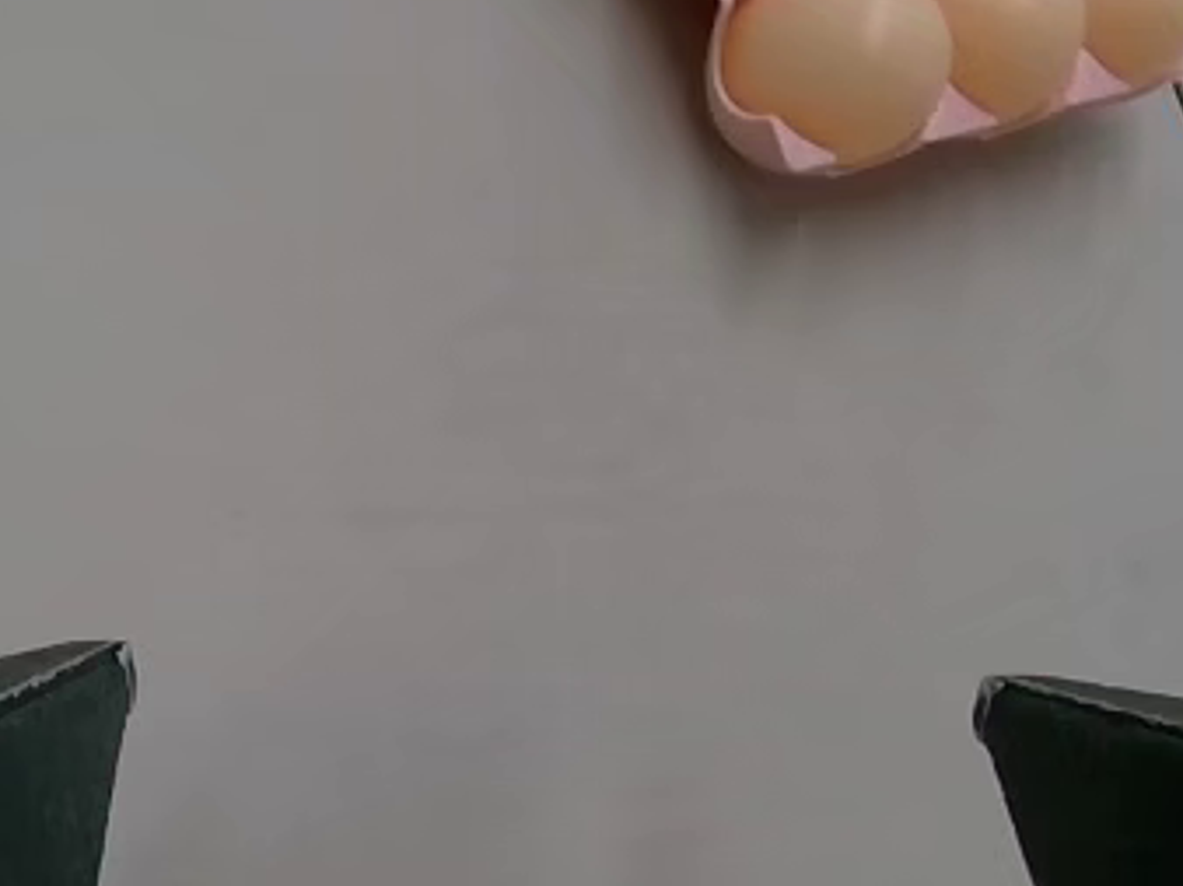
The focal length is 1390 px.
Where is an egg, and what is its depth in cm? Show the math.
Pixel: (834, 54)
Endpoints: (747, 0), (937, 104)
Size in the image = √((937 − 747)² + (104 − 0)²) = 217 px
Real size ≈ 4.3 cm
Depth = focal length × real size / size in the image = 1390 × 4.3 / 217 = 27.5 cm
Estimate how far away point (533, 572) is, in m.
0.245
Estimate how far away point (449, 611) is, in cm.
23.7
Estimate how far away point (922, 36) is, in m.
0.265
